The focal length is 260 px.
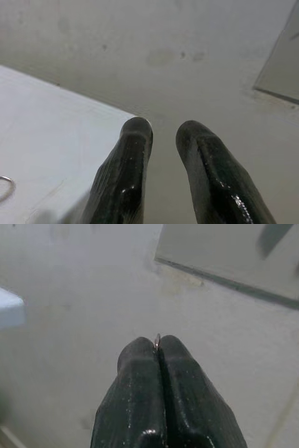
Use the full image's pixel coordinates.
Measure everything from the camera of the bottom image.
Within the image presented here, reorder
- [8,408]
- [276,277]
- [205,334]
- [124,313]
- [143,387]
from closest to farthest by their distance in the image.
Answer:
[143,387] → [276,277] → [205,334] → [124,313] → [8,408]

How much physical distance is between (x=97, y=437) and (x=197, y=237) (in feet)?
1.11

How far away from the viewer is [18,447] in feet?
2.82

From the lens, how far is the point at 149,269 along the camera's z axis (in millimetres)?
408

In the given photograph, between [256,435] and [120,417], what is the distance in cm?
37.3

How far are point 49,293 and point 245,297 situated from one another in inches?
16.55

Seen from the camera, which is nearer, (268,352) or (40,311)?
(268,352)

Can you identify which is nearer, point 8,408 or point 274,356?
point 274,356

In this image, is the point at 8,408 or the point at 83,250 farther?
the point at 8,408

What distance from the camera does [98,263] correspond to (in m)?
0.47

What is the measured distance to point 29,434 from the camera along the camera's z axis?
813 mm

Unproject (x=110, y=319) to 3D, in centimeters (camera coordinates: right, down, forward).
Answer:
(-7.4, -3.1, 48.6)

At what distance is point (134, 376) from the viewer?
0.225ft

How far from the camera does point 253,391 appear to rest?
364 mm

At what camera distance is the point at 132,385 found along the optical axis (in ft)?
0.22

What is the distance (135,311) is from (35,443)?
62.8cm

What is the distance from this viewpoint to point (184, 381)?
6.8 centimetres

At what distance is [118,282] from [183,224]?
0.15m

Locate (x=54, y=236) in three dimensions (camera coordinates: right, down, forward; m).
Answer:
(-0.191, -0.200, 0.516)

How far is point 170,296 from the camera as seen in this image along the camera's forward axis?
40.0cm

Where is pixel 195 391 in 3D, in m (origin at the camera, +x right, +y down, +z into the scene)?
(0.011, 0.014, 0.066)

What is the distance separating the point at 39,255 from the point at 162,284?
32.0cm

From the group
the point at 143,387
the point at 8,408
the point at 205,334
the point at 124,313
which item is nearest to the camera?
the point at 143,387
